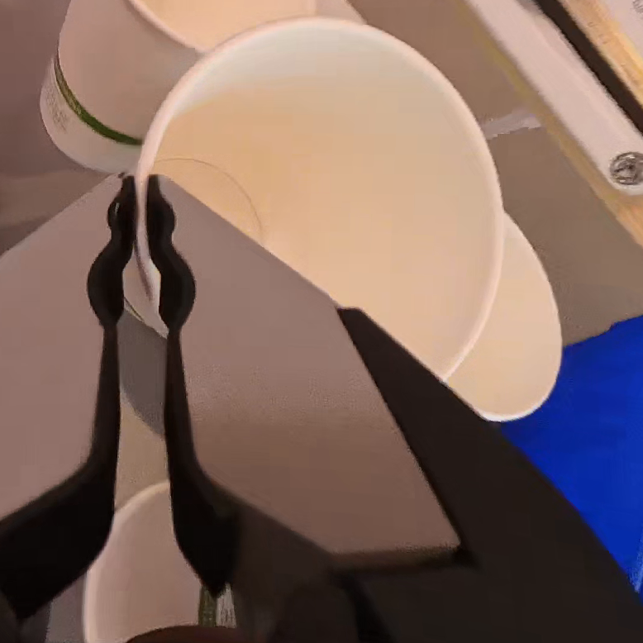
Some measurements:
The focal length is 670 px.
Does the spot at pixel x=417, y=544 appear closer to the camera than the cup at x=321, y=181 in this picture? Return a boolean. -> True
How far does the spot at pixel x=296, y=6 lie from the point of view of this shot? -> From the viewpoint of this photo, the spot at pixel x=296, y=6 is 24.9 cm away.
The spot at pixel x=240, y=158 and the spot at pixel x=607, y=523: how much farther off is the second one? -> Along the optical axis, the spot at pixel x=607, y=523 is offset behind the spot at pixel x=240, y=158 by 12.2 cm.
